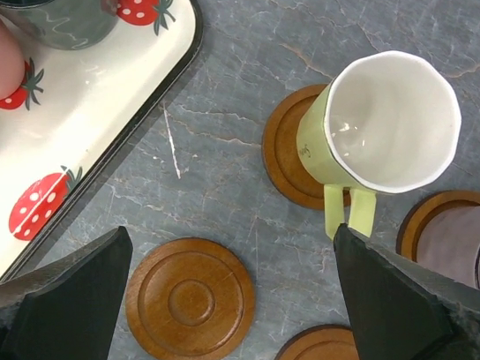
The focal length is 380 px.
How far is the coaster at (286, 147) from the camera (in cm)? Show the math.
Actual size ≈ 9.4 cm
Edge pixels: (292, 201), (294, 92)
Size in the image = √((294 - 292)² + (201 - 92)²) = 109 px
Depth = focal length · actual size / size in the image = 380 · 9.4 / 109 = 32.8 cm
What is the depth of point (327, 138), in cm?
21.6
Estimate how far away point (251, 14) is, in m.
0.34
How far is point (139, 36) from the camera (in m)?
0.33
